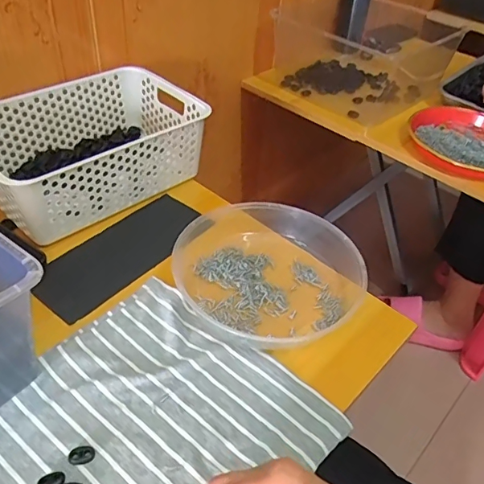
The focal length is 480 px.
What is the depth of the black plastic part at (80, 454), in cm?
42.1
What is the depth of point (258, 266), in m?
0.567
